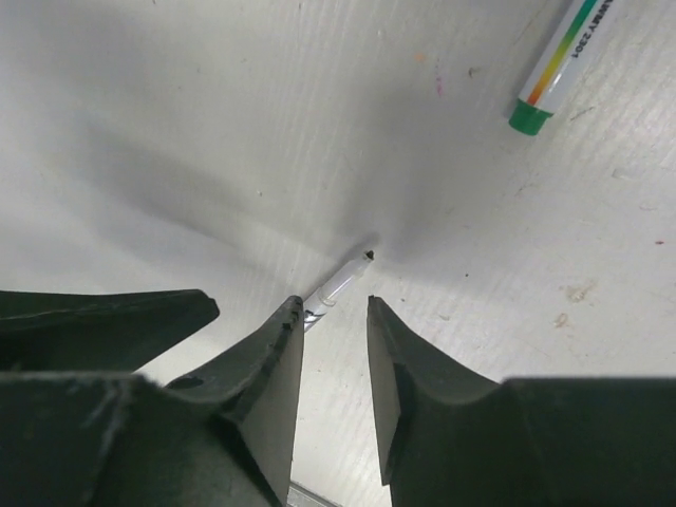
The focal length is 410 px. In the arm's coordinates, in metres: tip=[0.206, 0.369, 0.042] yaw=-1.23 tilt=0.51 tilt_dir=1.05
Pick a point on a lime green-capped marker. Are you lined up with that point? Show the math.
Lime green-capped marker: at (576, 42)
Spot straight below the gripper: (354, 275)
Offset right in the image ~ 0.060 m
Offset up in the image ~ 0.085 m
Image right, in the arm's axes = (cos(yaw), sin(yaw)) = (cos(-1.23), sin(-1.23)) = (0.334, -0.942)
Image up, in the arm's axes = (-sin(yaw), cos(yaw)) = (0.942, 0.334)
Move = offset right * image right + offset up * image up = 0.060 * (0.334, -0.942) + 0.085 * (0.942, 0.334) = (0.100, -0.028) m
Goal = tip + move = (0.206, 0.369) + (0.100, -0.028) = (0.306, 0.341) m
Distance to move = sqrt(0.100**2 + (-0.028)**2) = 0.104 m
Lined up (within 0.02 m)? 0.104 >= 0.02, so no
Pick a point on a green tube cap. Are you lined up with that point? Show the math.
Green tube cap: at (529, 118)
Spot straight below the gripper: (354, 275)
Offset right in the image ~ 0.052 m
Offset up in the image ~ 0.066 m
Image right, in the arm's axes = (cos(yaw), sin(yaw)) = (cos(-1.23), sin(-1.23)) = (0.334, -0.942)
Image up, in the arm's axes = (-sin(yaw), cos(yaw)) = (0.942, 0.334)
Move = offset right * image right + offset up * image up = 0.052 * (0.334, -0.942) + 0.066 * (0.942, 0.334) = (0.080, -0.027) m
Goal = tip + move = (0.206, 0.369) + (0.080, -0.027) = (0.286, 0.342) m
Distance to move = sqrt(0.080**2 + (-0.027)**2) = 0.084 m
Lined up (within 0.02 m)? 0.084 >= 0.02, so no
